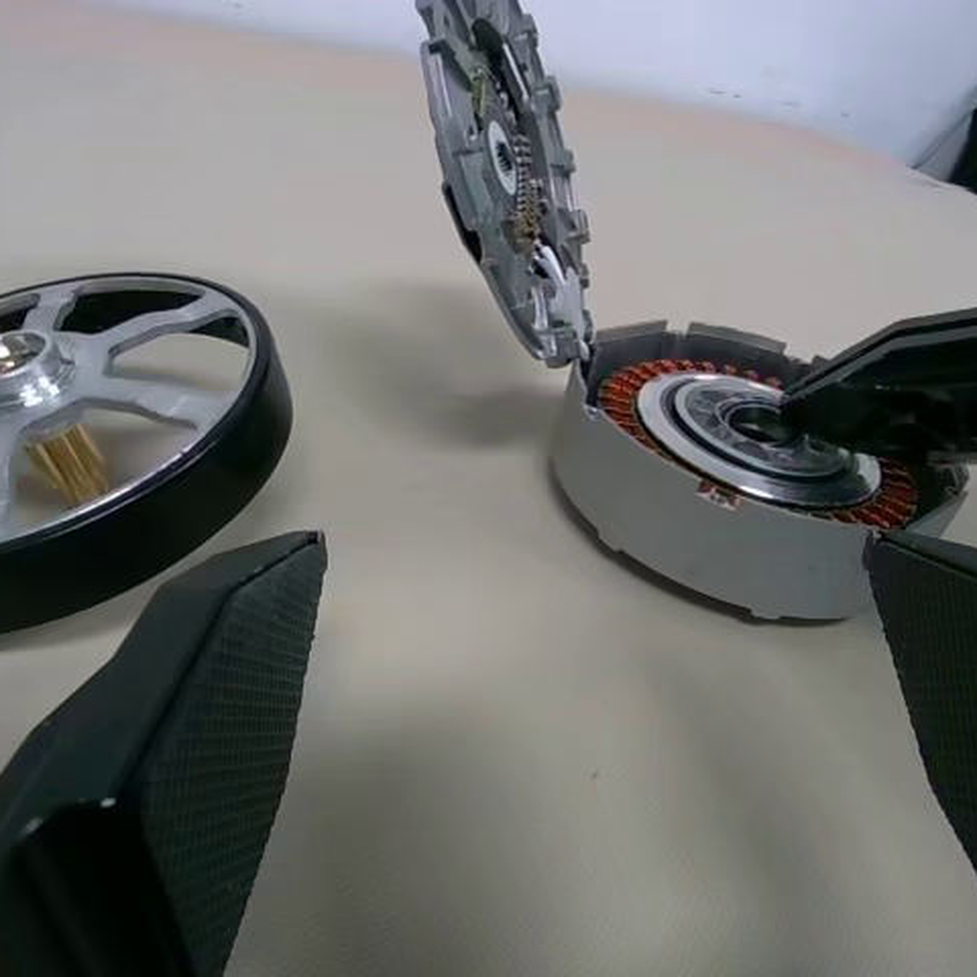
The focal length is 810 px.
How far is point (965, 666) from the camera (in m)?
0.080
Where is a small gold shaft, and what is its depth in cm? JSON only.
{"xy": [72, 463], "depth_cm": 14.3}
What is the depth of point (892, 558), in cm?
9.8
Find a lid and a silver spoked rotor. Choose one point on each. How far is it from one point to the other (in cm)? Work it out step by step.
Lid: at (493, 96), depth ≈ 16.2 cm
Silver spoked rotor: at (719, 422), depth ≈ 18.5 cm
Gap across the image ≈ 8.2 cm
Depth gap = 18.5 − 16.2 = 2.3 cm
Straight-line distance = √(gap across the image² + depth gap²) = √(8.2² + 2.3²) = 8.5 cm
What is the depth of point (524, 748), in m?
0.133
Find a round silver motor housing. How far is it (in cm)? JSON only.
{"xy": [772, 560], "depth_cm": 16.0}
